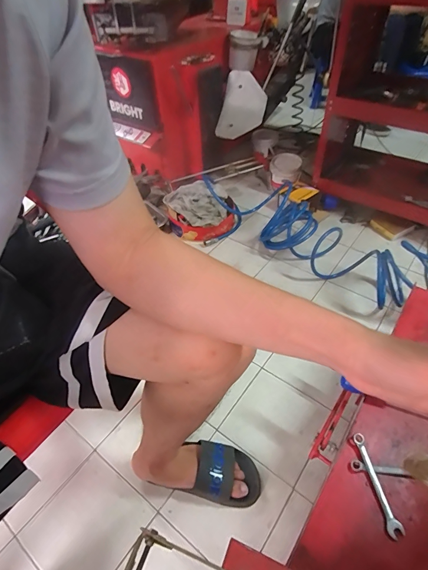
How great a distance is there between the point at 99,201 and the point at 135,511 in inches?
25.99

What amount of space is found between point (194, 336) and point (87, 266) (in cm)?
13.3

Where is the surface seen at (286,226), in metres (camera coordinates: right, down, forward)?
(0.255, -0.205, 1.187)

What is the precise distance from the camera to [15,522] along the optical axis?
2.215 ft

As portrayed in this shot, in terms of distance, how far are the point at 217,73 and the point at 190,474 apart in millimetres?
1236

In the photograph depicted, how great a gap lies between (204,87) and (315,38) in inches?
39.15

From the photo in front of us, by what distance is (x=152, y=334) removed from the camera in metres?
0.359

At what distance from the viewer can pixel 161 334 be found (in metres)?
0.356

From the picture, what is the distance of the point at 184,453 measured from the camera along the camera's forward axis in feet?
2.255

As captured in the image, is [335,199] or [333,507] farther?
[335,199]

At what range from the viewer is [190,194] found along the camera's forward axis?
1266 mm

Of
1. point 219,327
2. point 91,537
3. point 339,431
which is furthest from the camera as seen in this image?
point 339,431

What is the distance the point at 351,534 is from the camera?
0.493 metres

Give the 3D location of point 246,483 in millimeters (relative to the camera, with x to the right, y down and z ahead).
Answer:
(65, 403, 683)

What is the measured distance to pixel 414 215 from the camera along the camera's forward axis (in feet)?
3.769

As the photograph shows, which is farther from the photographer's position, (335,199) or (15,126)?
(335,199)

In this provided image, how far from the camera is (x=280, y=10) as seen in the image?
2.277 meters

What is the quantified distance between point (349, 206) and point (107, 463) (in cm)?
114.2

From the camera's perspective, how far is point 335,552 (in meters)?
0.477

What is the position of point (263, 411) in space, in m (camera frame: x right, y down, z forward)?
(0.118, 0.304, 0.806)

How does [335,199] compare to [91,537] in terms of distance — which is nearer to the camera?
[91,537]

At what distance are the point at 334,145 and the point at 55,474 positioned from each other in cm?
148.1

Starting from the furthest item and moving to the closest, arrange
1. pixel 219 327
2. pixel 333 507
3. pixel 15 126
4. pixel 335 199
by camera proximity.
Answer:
pixel 335 199 > pixel 333 507 > pixel 219 327 > pixel 15 126
